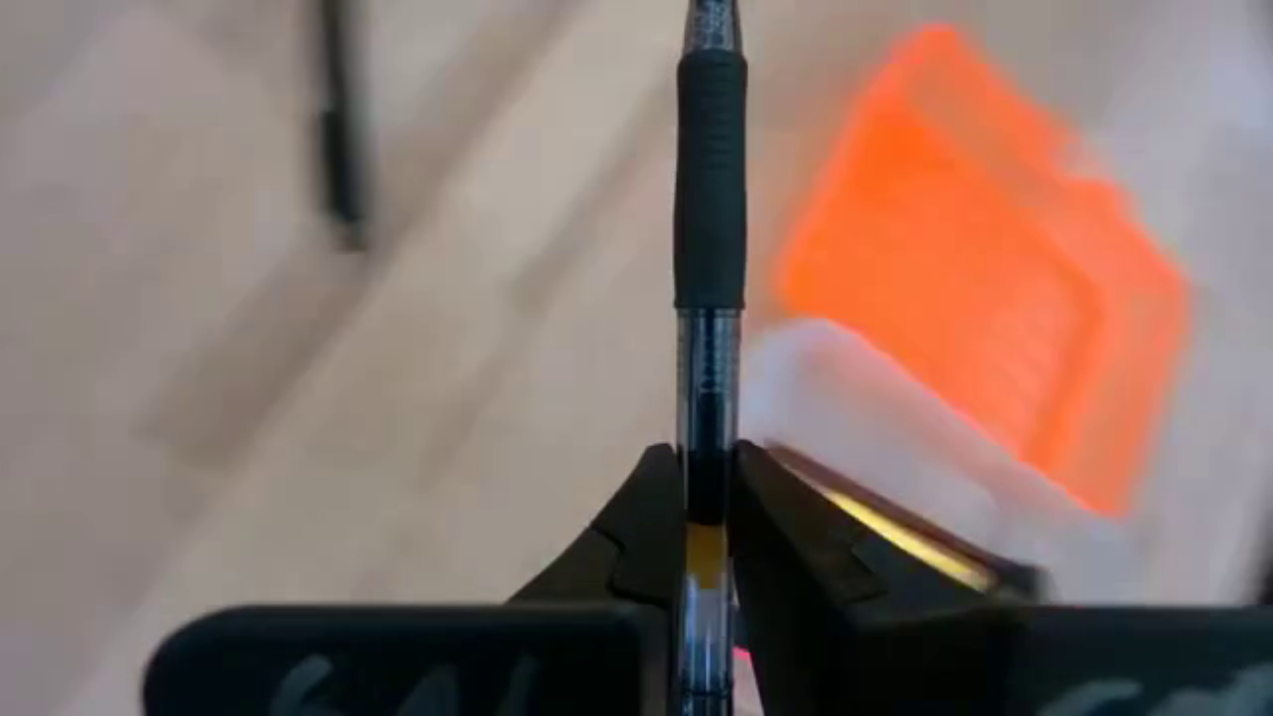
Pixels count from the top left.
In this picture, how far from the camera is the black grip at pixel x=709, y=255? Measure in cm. about 8.7 cm
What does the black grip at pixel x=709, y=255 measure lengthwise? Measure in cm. about 3.5 cm
